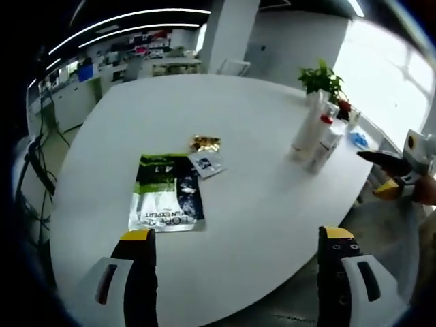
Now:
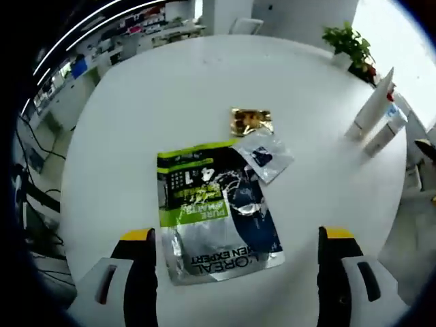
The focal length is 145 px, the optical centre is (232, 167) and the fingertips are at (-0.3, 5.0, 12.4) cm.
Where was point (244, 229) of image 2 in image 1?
[182, 201]
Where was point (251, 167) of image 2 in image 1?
[195, 168]
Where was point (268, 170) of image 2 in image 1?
[206, 171]
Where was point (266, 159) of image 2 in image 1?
[206, 165]
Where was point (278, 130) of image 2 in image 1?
[224, 150]
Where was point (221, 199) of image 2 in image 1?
[172, 182]
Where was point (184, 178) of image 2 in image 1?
[154, 169]
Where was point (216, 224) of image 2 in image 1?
[166, 195]
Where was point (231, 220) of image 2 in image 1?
[175, 194]
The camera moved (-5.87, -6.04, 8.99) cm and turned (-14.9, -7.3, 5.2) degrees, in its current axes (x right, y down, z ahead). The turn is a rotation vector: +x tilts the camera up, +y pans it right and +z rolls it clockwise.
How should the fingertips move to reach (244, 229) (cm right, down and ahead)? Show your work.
Match in image 1: (182, 201)
Lens distortion: small
Corrected for the turn = (182, 201) rotated by (14.9, 7.3, -5.2) degrees = (204, 165)
Parallax in y = 165 − 229 = -64 px
Pixels from centre = 165 − 167 = -2 px
Depth = (focal length × move down − pixels from centre × move ahead) / parallax = (145 × (-6.04) − (-2) × 8.99) / (-64) = (-875.8 − (-17.98)) / (-64) = -857.82 / (-64) = 13.4 cm
Right of the camera ≈ 1.3 cm
Down from the camera ≈ 6.2 cm
Offset = (right, down, depth) − fingertips = (1.3, 6.2, 13.4) − (-0.3, 5.0, 12.4) = (1.6, 1.2, 1.0) cm
Between the fingers? maybe
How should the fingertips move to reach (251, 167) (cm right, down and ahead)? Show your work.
Match in image 1: (195, 168)
Lens distortion: small
Corrected for the turn = (195, 168) rotated by (14.9, 7.3, -5.2) degrees = (212, 133)
Parallax in x = 212 − 251 = -39 px
Pixels from centre = 212 − 232 = -20 px
Depth = (focal length × move right − pixels from centre × move ahead) / parallax = (145 × (-5.87) − (-20) × 8.99) / (-39) = (-851.15 − (-179.8)) / (-39) = -671.35 / (-39) = 17.2 cm
Right of the camera = (x − centre x) × depth / focal length = (251 − 232) × 17.2 / 145 = 2.3 cm
Down from the camera = (y − centre y) × depth / focal length = (167 − 167) × 17.2 / 145 = 0.0 cm
Offset = (right, down, depth) − fingertips = (2.3, 0.0, 17.2) − (-0.3, 5.0, 12.4) = (2.6, -5.0, 4.8) cm
Between the fingers? no
